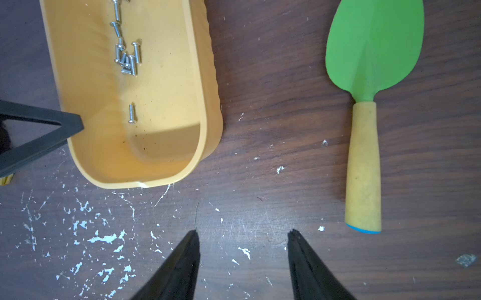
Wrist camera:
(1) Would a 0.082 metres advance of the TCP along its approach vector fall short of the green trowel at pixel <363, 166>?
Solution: no
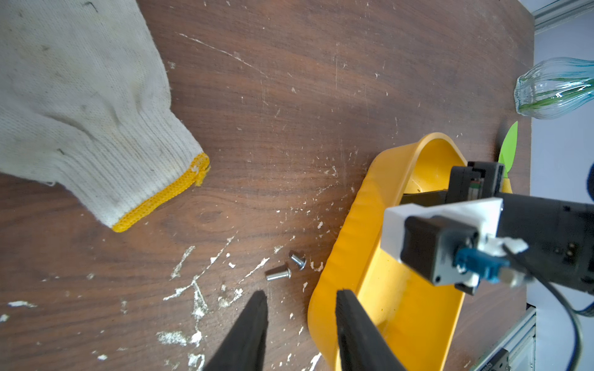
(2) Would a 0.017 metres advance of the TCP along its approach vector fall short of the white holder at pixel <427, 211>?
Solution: yes
